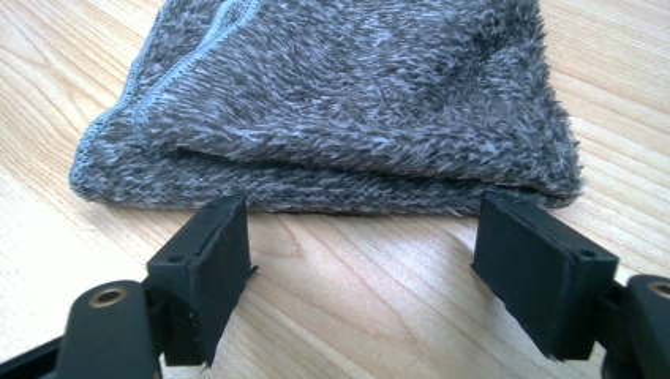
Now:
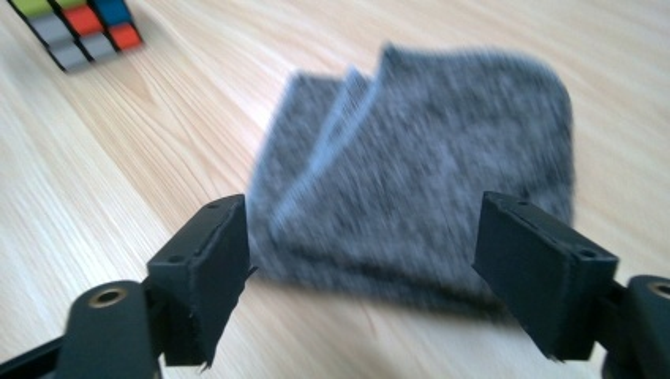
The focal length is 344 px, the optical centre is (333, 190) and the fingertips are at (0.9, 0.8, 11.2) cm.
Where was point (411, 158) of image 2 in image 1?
[331, 33]
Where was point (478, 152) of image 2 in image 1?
[414, 12]
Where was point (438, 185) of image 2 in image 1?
[368, 57]
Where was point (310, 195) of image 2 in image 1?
[189, 82]
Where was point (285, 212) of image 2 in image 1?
[150, 104]
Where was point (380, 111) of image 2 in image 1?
out of view
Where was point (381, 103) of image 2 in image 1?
out of view
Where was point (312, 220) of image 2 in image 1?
[188, 110]
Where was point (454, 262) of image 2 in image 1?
[396, 136]
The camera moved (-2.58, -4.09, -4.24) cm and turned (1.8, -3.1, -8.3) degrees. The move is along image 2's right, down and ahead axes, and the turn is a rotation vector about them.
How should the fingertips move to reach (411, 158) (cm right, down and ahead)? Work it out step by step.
Same point in image 1: (331, 33)
Lens distortion: small
Corrected for the turn = (331, 33) rotated by (-1.8, 3.1, 8.3) degrees = (371, 48)
Parallax in y = 48 − 158 = -110 px
Pixels from centre = 48 − 190 = -142 px
Depth = (focal length × move down − pixels from centre × move ahead) ÷ parallax = (344 × (-4.09) − (-142) × (-4.24)) ÷ (-110) = (-1406.96 − 602.08) ÷ (-110) = -2009.04 ÷ (-110) = 18.3 cm
Right of the camera = (x − centre x) × depth ÷ focal length = (411 − 333) × 18.3 ÷ 344 = 4.1 cm
Down from the camera = (y − centre y) × depth ÷ focal length = (158 − 190) × 18.3 ÷ 344 = -1.7 cm
Offset = (right, down, depth) − fingertips = (4.1, -1.7, 18.3) − (0.9, 0.8, 11.2) = (3.2, -2.5, 7.1) cm
Between the fingers? no
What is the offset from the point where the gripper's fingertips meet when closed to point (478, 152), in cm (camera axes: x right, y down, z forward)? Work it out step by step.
Same point in image 1: (414, 12)
Lens distortion: small
Corrected for the turn = (414, 12) rotated by (-1.8, 3.1, 8.3) degrees = (457, 38)
Parallax in y = 38 − 152 = -114 px
Pixels from centre = 38 − 190 = -152 px
Depth = (focal length × move down − pixels from centre × move ahead) ÷ parallax = (344 × (-4.09) − (-152) × (-4.24)) ÷ (-114) = (-1406.96 − 644.48) ÷ (-114) = -2051.44 ÷ (-114) = 18.0 cm
Right of the camera = (x − centre x) × depth ÷ focal length = (478 − 333) × 18.0 ÷ 344 = 7.6 cm
Down from the camera = (y − centre y) × depth ÷ focal length = (152 − 190) × 18.0 ÷ 344 = -2.0 cm
Offset = (right, down, depth) − fingertips = (7.6, -2.0, 18.0) − (0.9, 0.8, 11.2) = (6.7, -2.8, 6.8) cm
Between the fingers? no
